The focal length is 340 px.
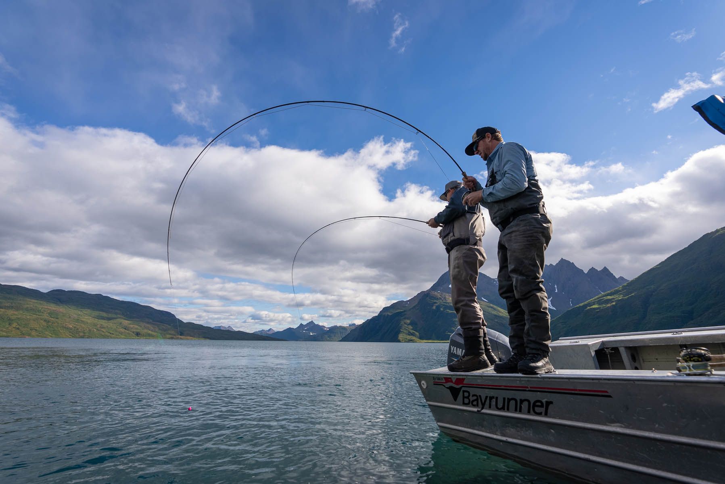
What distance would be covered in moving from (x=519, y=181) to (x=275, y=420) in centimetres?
845

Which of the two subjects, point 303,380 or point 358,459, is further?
point 303,380

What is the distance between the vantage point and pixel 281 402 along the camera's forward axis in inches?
468

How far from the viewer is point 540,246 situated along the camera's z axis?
475cm

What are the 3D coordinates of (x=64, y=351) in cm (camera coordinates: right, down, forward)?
(-5106, 1872, 5878)

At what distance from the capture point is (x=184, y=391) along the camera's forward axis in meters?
14.6

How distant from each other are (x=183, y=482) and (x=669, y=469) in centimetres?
626

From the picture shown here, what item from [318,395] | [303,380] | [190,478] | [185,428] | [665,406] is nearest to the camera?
[665,406]

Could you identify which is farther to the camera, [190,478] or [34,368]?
[34,368]

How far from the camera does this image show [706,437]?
344 centimetres

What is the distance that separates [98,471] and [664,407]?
26.3 feet

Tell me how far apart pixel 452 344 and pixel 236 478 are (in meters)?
5.20

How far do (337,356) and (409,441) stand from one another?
164 ft

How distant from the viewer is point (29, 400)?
482 inches

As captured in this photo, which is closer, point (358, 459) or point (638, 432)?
point (638, 432)

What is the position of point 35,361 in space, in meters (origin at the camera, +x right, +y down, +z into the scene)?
(-31.37, 11.48, 32.91)

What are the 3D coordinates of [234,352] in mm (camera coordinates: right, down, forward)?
(-25560, 22133, 68500)

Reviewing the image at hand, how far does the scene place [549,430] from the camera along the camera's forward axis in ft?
15.6

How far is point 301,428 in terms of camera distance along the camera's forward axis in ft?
27.3

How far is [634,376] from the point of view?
12.7ft

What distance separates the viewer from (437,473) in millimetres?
5555

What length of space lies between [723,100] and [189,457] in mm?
10769

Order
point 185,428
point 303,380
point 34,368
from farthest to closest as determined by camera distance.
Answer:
1. point 34,368
2. point 303,380
3. point 185,428
